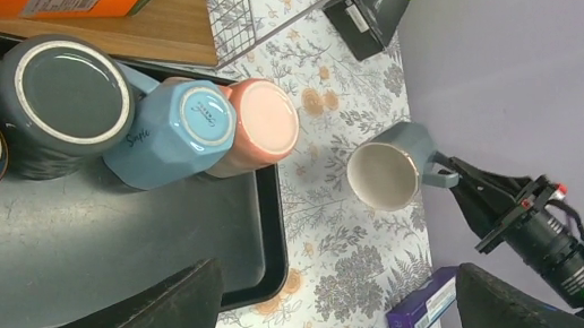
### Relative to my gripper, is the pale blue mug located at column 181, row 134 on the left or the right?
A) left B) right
A

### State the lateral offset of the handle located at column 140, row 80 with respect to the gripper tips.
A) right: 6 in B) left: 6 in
B

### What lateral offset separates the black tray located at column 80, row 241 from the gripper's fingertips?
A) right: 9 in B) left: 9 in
B

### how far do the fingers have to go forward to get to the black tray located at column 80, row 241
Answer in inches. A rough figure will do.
5 in

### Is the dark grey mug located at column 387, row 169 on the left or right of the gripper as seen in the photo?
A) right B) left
A

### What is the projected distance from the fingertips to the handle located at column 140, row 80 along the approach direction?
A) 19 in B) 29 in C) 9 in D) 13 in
C

